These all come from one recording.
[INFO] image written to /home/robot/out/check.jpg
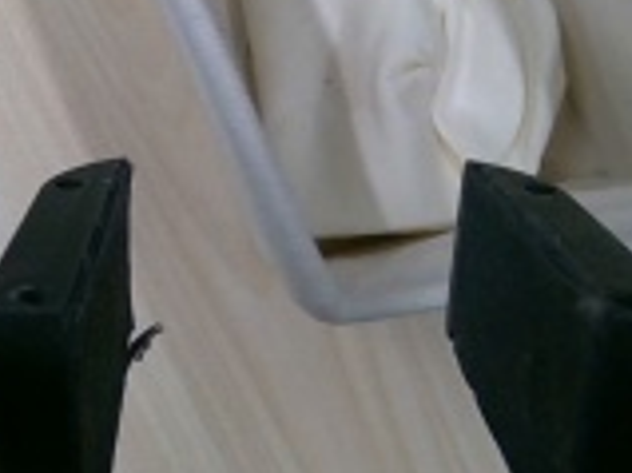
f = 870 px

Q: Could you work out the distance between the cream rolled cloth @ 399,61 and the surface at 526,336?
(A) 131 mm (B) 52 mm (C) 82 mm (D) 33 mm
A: (A)
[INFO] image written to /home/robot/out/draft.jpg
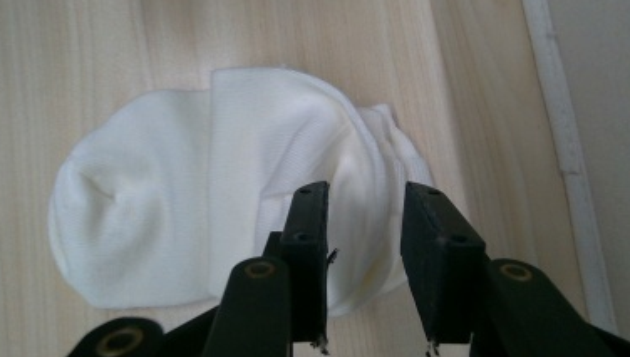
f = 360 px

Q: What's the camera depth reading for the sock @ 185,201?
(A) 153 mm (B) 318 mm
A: (A)
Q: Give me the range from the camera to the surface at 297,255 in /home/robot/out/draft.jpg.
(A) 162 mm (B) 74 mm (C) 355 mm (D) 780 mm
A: (B)
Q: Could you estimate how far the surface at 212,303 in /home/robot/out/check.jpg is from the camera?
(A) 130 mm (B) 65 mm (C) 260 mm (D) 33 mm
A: (C)
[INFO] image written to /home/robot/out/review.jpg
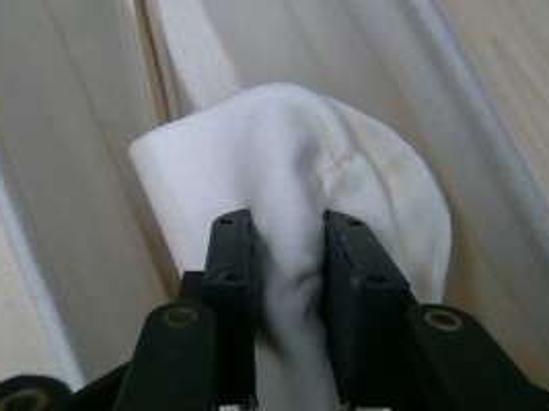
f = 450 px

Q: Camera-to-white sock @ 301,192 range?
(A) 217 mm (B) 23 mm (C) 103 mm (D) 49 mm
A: (C)
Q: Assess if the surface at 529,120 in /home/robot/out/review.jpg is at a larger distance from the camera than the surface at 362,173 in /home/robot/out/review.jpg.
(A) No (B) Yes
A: (B)
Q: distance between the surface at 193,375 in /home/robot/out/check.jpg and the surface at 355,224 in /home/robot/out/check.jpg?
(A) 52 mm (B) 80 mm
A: (B)
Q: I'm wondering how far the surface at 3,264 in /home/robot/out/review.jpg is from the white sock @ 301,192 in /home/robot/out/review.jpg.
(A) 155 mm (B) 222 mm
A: (A)
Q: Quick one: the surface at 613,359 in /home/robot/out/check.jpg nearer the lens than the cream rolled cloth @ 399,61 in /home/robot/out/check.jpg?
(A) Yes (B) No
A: (A)
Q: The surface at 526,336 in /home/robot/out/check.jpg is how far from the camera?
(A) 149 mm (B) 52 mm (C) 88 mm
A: (C)
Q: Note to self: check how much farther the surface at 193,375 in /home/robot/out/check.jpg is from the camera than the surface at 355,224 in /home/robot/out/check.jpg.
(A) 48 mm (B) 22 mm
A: (A)
